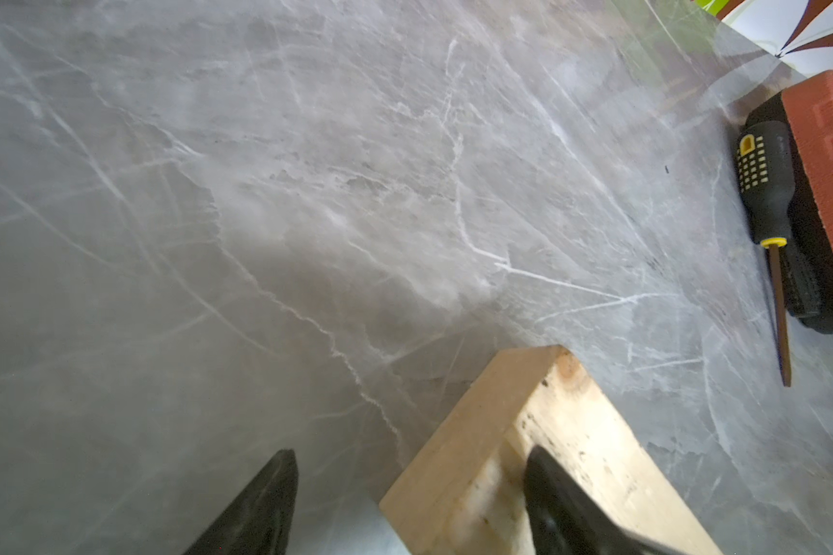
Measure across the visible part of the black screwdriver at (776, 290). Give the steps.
True span: about 19.0 cm
Edges: (760, 122), (786, 386)
Span in pixels = sqrt((786 - 760)^2 + (386 - 122)^2) = 265 px
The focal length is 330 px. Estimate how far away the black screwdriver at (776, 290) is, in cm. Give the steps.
Depth = focal length * true span / span in pixels = 330 * 19.0 / 265 = 23.7 cm
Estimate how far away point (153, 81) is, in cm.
12.3
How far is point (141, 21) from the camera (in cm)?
12.6
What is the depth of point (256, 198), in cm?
12.7
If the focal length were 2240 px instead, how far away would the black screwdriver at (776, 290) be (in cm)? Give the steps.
Depth = focal length * true span / span in pixels = 2240 * 19.0 / 265 = 160.6 cm
